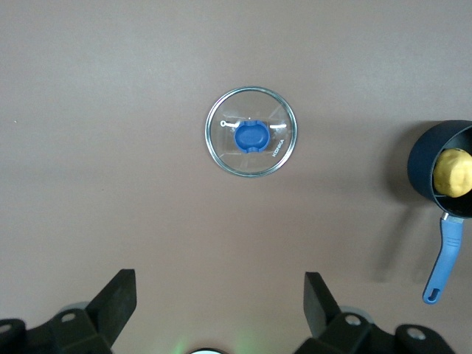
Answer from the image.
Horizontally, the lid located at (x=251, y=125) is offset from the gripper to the right.
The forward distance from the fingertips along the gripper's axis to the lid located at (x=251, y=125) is 337 mm.
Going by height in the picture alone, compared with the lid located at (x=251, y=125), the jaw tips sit lower.
